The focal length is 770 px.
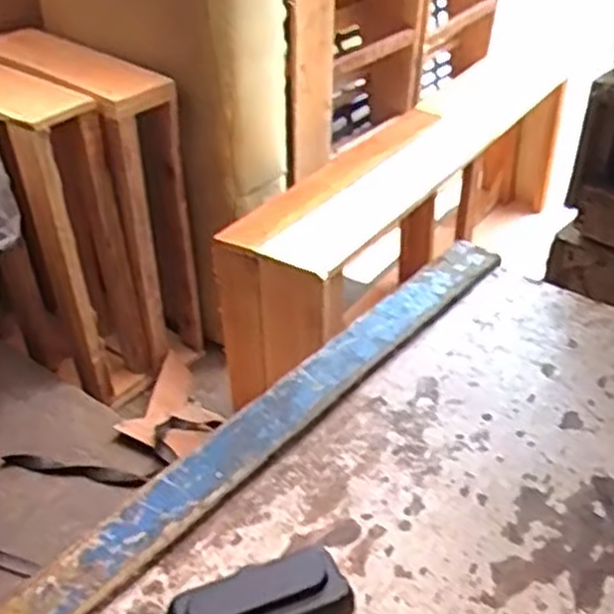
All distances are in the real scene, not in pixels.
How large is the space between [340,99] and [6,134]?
1044 millimetres

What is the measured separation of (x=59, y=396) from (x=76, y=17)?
0.747 meters

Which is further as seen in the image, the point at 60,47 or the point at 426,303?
the point at 60,47

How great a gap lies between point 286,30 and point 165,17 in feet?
0.791

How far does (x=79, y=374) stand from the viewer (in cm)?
179.4

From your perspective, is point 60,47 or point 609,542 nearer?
point 609,542

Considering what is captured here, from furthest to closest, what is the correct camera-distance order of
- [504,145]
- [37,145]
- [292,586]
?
1. [504,145]
2. [37,145]
3. [292,586]

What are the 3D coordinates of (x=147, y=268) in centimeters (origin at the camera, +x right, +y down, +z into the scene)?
(-34.3, -8.1, 170.0)

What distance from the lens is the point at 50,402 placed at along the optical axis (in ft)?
5.274

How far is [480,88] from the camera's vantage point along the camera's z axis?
2061 millimetres

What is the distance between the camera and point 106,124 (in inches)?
57.16

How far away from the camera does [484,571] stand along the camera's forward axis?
480 millimetres

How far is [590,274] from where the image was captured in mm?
866

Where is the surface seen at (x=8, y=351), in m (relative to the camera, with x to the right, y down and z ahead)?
(-0.675, 0.102, 1.792)

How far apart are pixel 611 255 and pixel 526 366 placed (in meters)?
0.271

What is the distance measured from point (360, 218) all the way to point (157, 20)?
20.45 inches

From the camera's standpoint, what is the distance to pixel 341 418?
59.8cm

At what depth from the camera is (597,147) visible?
2.604ft

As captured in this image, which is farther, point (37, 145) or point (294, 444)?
point (37, 145)

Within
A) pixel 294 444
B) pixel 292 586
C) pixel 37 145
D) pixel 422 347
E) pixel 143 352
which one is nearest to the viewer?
pixel 292 586

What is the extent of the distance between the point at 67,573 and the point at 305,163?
55.57 inches

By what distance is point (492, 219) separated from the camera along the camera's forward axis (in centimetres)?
233.3

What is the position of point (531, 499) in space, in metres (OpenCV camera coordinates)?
(0.157, 0.135, 0.526)
